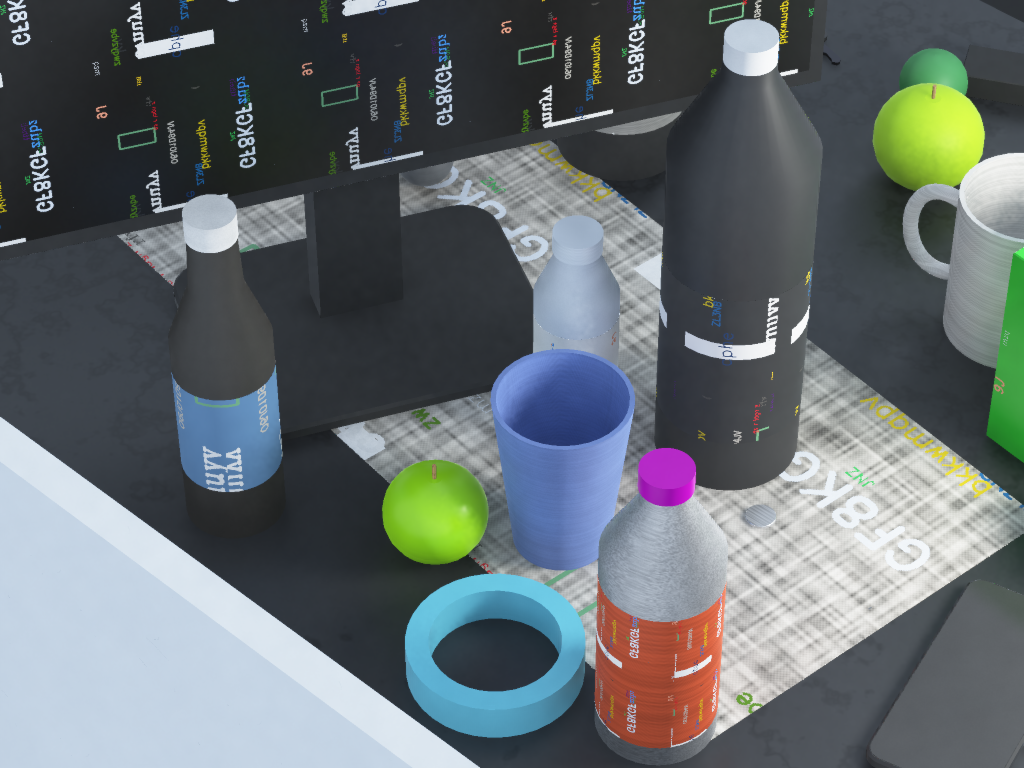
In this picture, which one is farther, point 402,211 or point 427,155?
point 402,211

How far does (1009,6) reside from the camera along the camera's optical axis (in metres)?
3.463

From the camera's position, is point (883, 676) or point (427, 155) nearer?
point (883, 676)

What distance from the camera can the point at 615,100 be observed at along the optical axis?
6.269ft

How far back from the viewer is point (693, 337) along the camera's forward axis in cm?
179.3

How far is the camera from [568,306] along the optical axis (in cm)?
181.9

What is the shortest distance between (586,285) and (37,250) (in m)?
0.328

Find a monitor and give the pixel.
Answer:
(342, 140)

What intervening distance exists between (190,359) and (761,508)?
1.181ft

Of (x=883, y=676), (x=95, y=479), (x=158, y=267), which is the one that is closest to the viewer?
(x=883, y=676)

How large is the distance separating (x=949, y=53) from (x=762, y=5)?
254 millimetres

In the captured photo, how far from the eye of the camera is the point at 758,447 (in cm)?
184.9

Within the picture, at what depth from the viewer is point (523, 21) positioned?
6.050 ft

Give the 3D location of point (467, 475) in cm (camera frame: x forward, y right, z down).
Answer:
(180.7, -2.6, 5.4)

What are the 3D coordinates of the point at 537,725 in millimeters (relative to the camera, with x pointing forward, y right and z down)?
(1734, 14, 192)

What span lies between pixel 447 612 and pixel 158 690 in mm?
310

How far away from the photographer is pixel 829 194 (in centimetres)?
206.8

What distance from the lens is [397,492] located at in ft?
5.904
